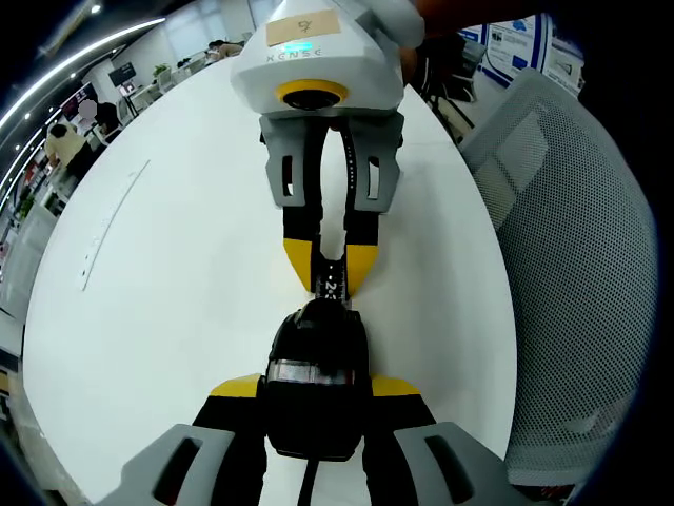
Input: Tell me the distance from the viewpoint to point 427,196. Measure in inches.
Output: 8.3
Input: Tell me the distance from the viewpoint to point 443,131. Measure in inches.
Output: 10.4
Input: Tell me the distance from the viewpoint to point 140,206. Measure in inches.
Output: 10.9
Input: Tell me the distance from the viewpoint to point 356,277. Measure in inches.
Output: 6.2
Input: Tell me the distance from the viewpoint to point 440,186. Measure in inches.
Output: 8.5
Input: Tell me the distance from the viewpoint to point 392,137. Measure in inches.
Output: 4.2
